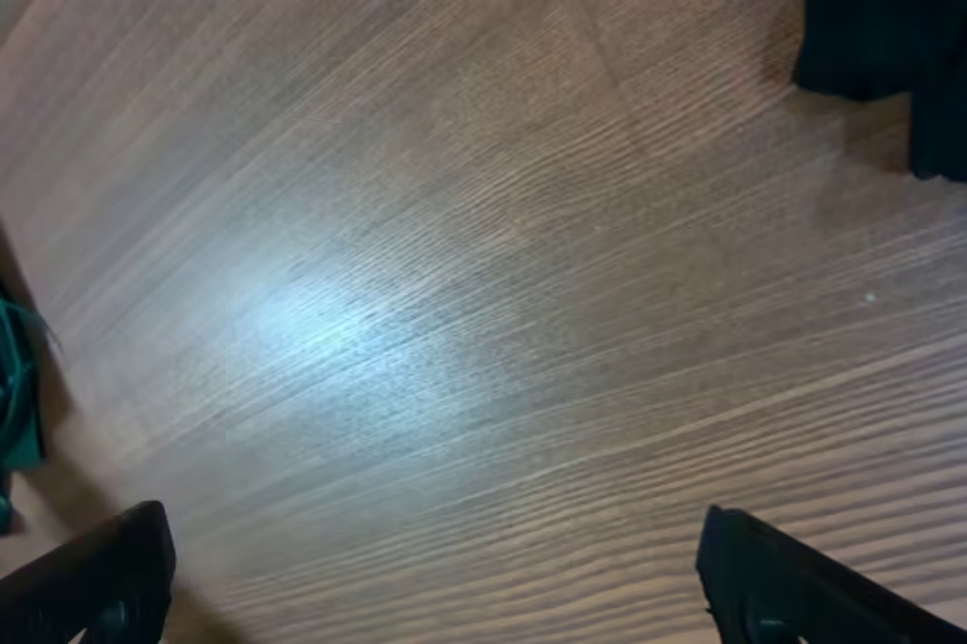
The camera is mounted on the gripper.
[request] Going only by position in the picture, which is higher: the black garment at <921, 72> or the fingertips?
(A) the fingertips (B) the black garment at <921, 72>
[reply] B
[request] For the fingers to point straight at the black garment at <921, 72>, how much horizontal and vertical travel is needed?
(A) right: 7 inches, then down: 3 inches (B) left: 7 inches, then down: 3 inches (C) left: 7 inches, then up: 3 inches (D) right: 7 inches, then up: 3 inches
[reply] D
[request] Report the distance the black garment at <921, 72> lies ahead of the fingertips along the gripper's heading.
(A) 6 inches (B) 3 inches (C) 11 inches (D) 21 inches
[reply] A
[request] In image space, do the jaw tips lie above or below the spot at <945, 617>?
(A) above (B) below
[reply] A
